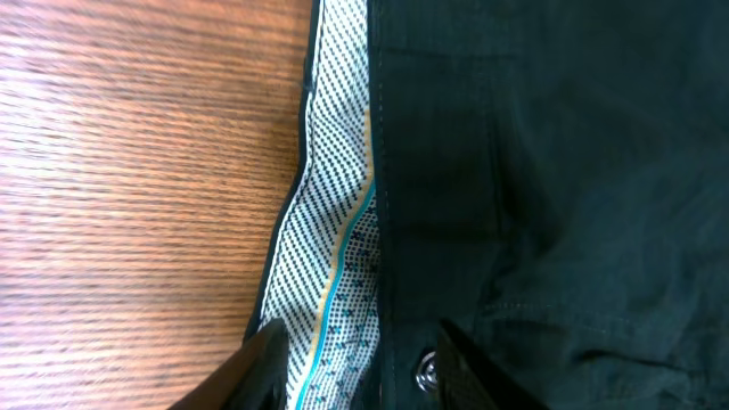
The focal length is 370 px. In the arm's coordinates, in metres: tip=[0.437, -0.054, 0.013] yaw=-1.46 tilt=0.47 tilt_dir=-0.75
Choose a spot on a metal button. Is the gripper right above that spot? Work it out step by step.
Metal button: at (426, 377)
Where the gripper would land: (342, 310)
Error right in the picture ≈ 0.031 m
Error up in the picture ≈ -0.031 m
Picture right, in the arm's axes = (cos(yaw), sin(yaw)) = (cos(-1.46), sin(-1.46)) = (0.111, -0.994)
Picture up, in the arm's axes = (-sin(yaw), cos(yaw)) = (0.994, 0.111)
Move = error right × picture right + error up × picture up = 0.031 × (0.111, -0.994) + (-0.031) × (0.994, 0.111) = (-0.027, -0.034) m
Goal = tip + move = (0.437, -0.054) + (-0.027, -0.034) = (0.410, -0.088) m
Length of the move = √((-0.027)² + (-0.034)²) = 0.043 m
Lined up (within 0.02 m)? 0.043 ≥ 0.02, so no
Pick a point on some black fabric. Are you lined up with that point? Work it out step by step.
Black fabric: at (550, 100)
Where the gripper would land: (342, 310)
Error right in the picture ≈ 0.081 m
Error up in the picture ≈ 0.065 m
Picture right, in the arm's axes = (cos(yaw), sin(yaw)) = (cos(-1.46), sin(-1.46)) = (0.111, -0.994)
Picture up, in the arm's axes = (-sin(yaw), cos(yaw)) = (0.994, 0.111)
Move = error right × picture right + error up × picture up = 0.081 × (0.111, -0.994) + 0.065 × (0.994, 0.111) = (0.074, -0.073) m
Goal = tip + move = (0.437, -0.054) + (0.074, -0.073) = (0.511, -0.127) m
Length of the move = √(0.074² + (-0.073)²) = 0.104 m
Lined up (within 0.02 m)? 0.104 ≥ 0.02, so no
